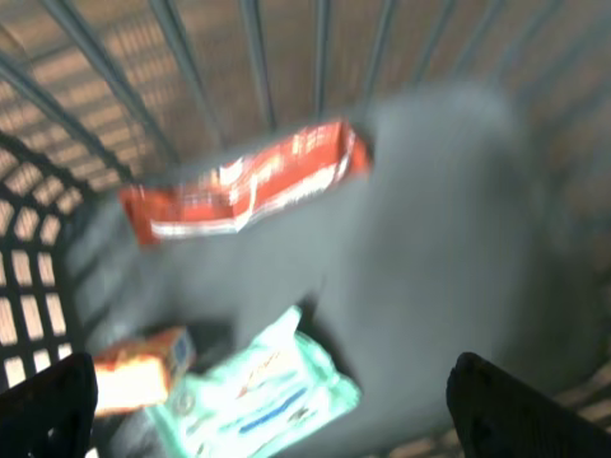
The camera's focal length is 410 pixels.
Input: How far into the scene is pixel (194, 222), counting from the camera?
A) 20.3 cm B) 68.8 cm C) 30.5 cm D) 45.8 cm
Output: C) 30.5 cm
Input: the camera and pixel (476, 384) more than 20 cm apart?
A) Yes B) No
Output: B) No
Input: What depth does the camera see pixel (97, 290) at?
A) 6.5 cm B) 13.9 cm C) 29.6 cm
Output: C) 29.6 cm
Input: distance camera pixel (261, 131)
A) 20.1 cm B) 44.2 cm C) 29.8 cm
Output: C) 29.8 cm
